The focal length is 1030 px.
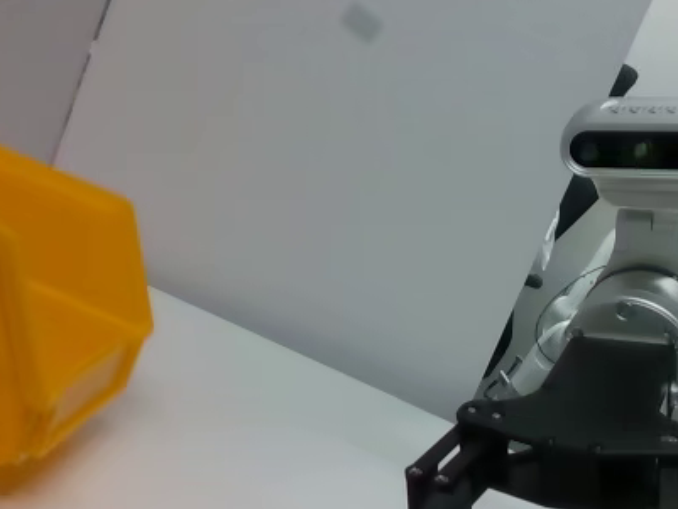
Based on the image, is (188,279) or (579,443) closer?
(579,443)

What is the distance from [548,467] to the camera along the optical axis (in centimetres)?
40.8

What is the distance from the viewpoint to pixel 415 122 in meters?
0.828

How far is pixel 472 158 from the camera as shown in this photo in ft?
2.711

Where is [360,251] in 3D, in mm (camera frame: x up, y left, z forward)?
(3, -18, 848)

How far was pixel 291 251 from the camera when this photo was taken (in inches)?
33.70

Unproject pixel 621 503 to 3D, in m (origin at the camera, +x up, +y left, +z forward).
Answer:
(-0.098, -0.111, 0.400)

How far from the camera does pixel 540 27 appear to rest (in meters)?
0.806

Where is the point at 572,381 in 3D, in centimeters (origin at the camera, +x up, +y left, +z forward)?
(-5.6, -10.3, 45.0)

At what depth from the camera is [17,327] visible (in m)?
0.423

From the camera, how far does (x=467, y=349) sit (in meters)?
0.847

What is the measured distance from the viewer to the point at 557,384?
450 millimetres

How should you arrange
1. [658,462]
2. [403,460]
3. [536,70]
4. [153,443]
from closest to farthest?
1. [658,462]
2. [153,443]
3. [403,460]
4. [536,70]

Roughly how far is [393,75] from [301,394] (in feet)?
0.884

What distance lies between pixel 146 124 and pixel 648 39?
190.2 cm

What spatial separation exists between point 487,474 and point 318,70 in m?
0.477

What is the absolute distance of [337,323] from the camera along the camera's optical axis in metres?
0.858

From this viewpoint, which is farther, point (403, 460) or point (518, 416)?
point (403, 460)

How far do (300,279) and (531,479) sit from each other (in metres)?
0.460

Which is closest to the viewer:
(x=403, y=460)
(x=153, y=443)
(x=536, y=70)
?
(x=153, y=443)

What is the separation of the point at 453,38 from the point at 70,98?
0.316m

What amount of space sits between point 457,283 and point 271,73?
228 millimetres

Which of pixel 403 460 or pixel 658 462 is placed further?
pixel 403 460
